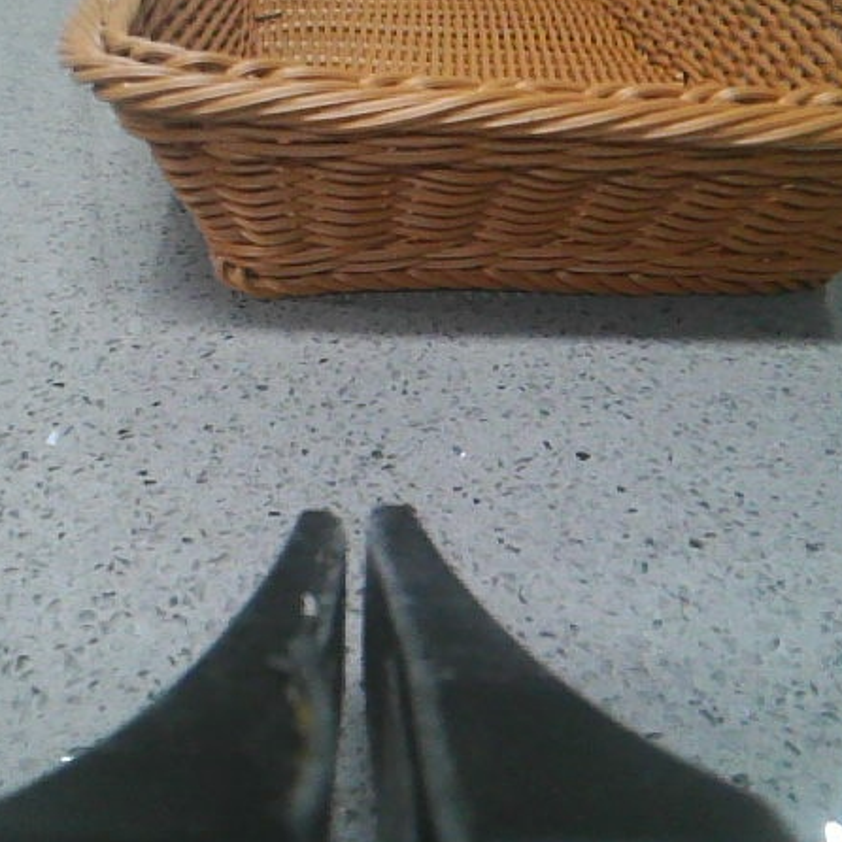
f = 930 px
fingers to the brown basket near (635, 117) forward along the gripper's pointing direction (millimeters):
98
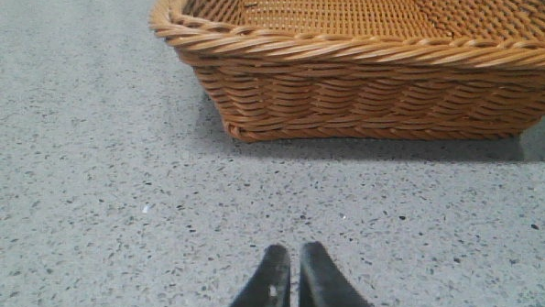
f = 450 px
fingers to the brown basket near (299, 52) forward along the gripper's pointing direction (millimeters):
95
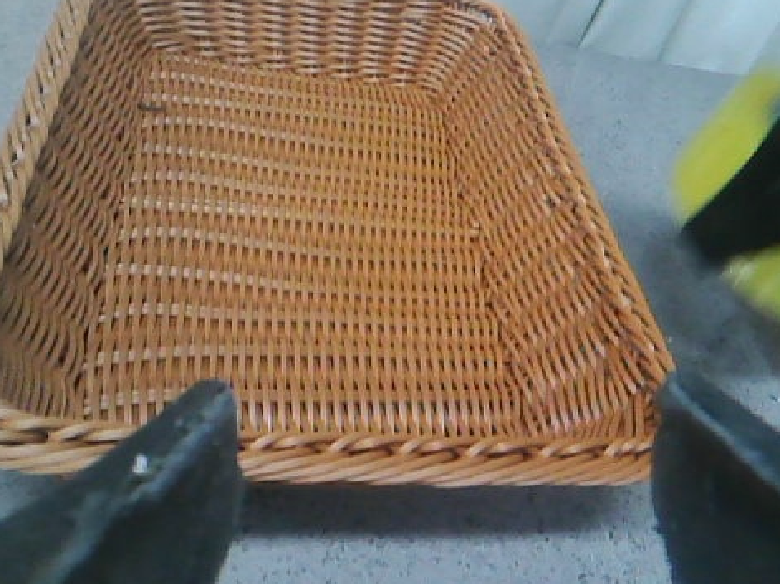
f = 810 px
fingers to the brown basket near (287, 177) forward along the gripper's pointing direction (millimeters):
300
